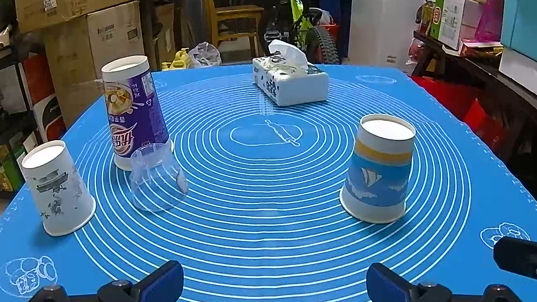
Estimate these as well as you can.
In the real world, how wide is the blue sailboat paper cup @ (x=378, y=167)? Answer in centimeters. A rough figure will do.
6 cm wide.

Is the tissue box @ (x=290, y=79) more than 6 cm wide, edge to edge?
yes

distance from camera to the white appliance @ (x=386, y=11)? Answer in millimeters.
About 1328 mm from the camera.

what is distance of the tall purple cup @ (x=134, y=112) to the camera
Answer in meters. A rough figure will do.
The depth is 0.31 m.

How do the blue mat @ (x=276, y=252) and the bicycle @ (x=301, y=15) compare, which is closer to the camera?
The blue mat is the nearer one.

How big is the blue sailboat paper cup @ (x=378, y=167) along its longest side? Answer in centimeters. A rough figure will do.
10 cm end to end.

